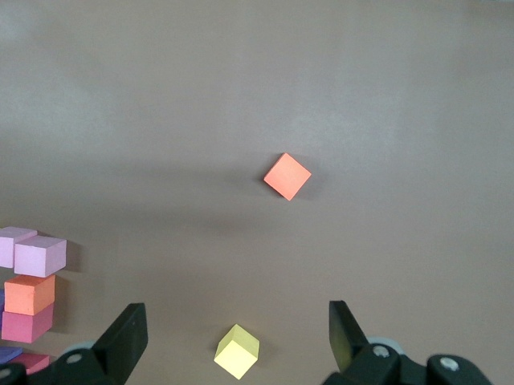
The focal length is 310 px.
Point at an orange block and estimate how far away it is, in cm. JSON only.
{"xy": [29, 294], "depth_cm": 59.8}
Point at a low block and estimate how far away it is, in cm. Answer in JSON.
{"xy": [40, 256], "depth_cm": 58.5}
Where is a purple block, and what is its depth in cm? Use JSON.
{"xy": [11, 236], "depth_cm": 59.2}
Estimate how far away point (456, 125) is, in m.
0.572
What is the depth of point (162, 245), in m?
0.635
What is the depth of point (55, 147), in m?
0.618
